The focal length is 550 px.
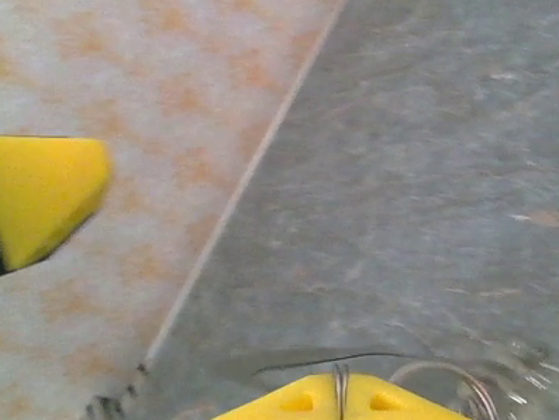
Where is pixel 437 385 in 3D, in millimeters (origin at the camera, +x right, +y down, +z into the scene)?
(99, 110, 339)

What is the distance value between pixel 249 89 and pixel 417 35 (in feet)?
0.915

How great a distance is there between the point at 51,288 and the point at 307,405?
67.2 cm

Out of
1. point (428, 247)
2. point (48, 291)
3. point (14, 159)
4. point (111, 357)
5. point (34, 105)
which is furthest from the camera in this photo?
point (111, 357)

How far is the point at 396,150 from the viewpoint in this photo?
18.15 inches

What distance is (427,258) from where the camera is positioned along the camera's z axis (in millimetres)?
386

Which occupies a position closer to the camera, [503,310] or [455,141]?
[503,310]

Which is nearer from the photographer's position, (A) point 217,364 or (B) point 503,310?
(B) point 503,310

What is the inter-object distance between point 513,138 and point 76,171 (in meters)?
0.282

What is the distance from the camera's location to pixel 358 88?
0.546 metres

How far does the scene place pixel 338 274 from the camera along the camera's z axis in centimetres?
45.7

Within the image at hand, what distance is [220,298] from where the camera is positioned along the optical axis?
0.594 metres

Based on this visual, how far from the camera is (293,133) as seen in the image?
61.4 cm

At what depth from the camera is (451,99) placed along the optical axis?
0.432m

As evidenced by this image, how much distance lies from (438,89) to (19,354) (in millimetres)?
575

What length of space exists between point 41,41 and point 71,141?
451mm

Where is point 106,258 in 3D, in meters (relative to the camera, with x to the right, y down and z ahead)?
(-0.211, 0.059, 0.710)

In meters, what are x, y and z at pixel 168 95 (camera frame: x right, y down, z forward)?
(-0.133, -0.139, 0.683)

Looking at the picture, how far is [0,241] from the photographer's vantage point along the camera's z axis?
231 millimetres

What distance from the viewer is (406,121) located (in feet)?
1.526

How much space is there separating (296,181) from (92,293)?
317 millimetres

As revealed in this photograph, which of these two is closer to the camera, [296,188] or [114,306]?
[296,188]

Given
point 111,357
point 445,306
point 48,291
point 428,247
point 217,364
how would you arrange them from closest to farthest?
1. point 445,306
2. point 428,247
3. point 217,364
4. point 48,291
5. point 111,357
